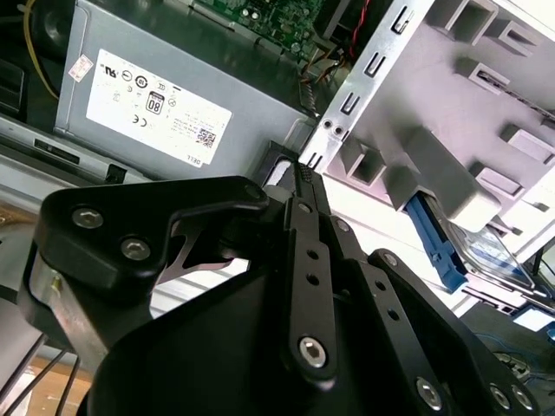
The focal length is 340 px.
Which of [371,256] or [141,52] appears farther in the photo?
[141,52]

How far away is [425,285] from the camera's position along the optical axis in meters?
0.110

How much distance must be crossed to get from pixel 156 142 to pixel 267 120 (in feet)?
0.228

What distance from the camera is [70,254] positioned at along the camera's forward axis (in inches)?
2.75

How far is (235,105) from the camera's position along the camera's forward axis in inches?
7.68

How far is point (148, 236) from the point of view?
7.8cm

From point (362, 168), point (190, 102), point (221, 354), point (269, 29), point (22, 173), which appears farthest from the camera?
point (22, 173)

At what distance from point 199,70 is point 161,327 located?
0.516 ft

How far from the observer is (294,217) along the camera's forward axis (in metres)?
0.116

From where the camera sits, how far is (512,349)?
1.762m

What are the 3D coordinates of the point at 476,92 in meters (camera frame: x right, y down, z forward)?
(0.195, -0.111, 0.331)

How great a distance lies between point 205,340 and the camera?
0.065 metres

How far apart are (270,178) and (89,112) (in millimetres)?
113

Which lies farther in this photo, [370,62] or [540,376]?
[540,376]

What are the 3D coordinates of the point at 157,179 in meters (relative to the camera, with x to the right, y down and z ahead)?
(-0.076, -0.017, 0.218)

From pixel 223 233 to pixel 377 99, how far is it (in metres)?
0.281

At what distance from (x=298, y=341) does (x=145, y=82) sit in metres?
0.175

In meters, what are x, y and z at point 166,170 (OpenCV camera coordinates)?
(-0.070, -0.023, 0.218)

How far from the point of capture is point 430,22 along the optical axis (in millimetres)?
298

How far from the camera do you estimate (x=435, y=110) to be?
34.2cm

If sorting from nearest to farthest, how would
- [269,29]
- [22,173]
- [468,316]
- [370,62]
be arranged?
[370,62] → [269,29] → [22,173] → [468,316]

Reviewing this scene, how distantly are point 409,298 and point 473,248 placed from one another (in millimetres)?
230
